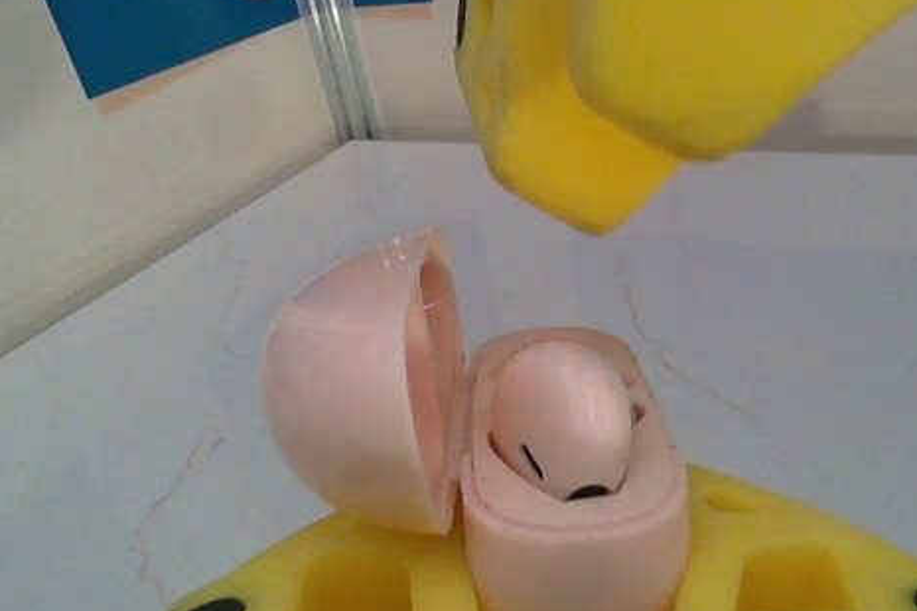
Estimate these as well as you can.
Quick one: in the image, is the lid at pixel [365, 347] right of the pale pink earbud at pixel [559, 401] or left of it? left
Keeping the pale pink earbud at pixel [559, 401] where it is, which way must the pale pink charging case at pixel [379, 416] be moved to reach it, right or left? right
Is the pale pink earbud at pixel [559, 401] too wide to fit between gripper fingers opened all the way to 3cm? (yes/no) no
